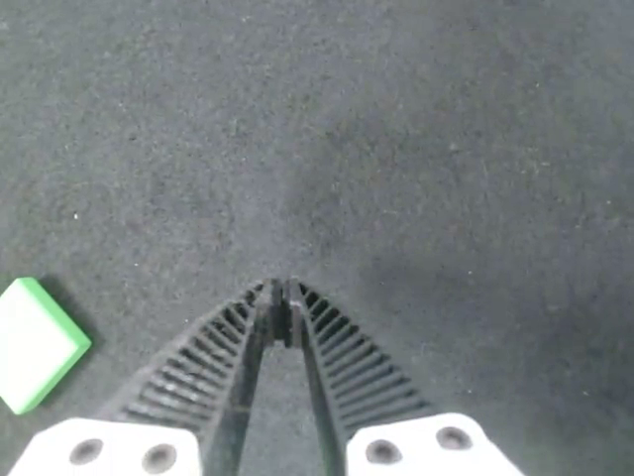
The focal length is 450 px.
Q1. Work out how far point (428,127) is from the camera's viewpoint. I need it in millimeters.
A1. Maybe 145 millimeters.

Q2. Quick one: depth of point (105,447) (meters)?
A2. About 0.07 meters.

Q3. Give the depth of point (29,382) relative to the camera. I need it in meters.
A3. Somewhere near 0.16 meters.

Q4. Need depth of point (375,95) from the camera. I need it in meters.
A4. That's 0.15 meters.

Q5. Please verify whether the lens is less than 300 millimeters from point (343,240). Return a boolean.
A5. true

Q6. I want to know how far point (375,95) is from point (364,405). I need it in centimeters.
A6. Around 10 centimeters, point to point.

